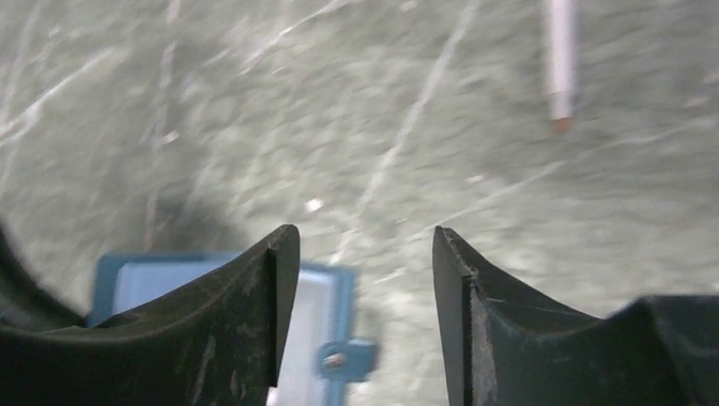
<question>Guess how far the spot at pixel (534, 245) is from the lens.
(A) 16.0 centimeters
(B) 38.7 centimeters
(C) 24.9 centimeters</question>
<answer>C</answer>
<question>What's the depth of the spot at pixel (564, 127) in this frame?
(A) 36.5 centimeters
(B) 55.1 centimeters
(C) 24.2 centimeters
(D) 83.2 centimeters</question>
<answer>C</answer>
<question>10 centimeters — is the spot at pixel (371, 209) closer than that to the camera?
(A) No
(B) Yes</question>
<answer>A</answer>
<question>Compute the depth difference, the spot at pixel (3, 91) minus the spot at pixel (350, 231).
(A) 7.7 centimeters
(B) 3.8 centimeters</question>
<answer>A</answer>
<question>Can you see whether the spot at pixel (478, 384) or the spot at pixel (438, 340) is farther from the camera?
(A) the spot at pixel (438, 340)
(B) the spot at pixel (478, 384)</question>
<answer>A</answer>
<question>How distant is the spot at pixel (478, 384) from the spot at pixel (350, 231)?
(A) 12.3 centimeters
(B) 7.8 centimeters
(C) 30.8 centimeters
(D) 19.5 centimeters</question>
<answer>D</answer>
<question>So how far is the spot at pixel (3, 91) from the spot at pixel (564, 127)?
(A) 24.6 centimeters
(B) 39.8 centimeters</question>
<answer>B</answer>
